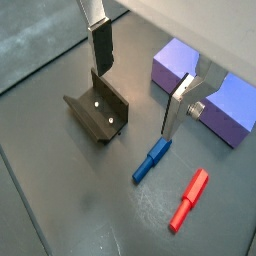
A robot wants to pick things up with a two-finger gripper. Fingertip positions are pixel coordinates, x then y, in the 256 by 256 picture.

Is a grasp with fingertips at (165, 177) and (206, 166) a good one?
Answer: No

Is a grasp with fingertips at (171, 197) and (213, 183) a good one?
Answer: Yes

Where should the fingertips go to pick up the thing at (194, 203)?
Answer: [[177, 189], [199, 213]]

